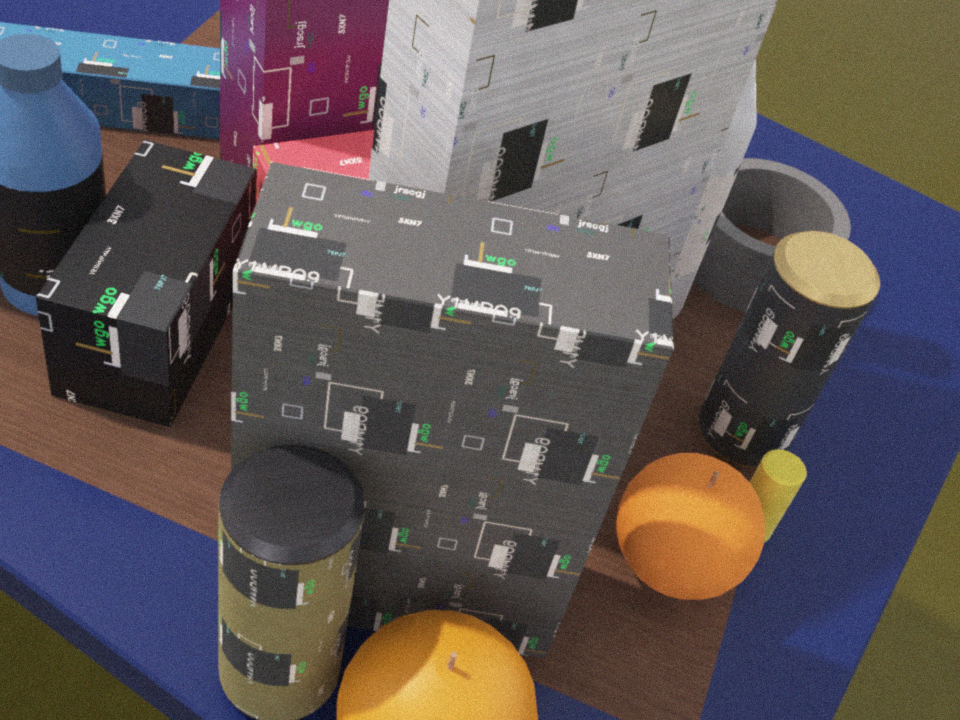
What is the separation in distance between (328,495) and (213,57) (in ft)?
1.40

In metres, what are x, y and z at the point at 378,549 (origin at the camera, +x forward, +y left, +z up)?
(0.500, 0.043, -0.080)

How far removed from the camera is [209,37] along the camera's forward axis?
84.6 cm

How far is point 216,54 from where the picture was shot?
76.6 cm

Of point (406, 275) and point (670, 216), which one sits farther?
point (670, 216)

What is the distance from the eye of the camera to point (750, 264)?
715mm

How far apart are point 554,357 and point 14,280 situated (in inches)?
14.04

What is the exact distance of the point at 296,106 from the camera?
2.148 ft

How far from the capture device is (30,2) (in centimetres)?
84.0

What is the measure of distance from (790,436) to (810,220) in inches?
7.61

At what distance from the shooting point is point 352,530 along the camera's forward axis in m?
0.43

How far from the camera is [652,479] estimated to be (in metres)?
0.56

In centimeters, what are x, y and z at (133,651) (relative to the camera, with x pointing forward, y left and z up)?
(52.4, 15.4, -12.9)

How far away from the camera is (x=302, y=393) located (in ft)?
1.41

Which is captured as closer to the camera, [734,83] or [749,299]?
[734,83]

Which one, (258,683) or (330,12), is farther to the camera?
(330,12)

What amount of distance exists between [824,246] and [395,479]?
25.5 centimetres
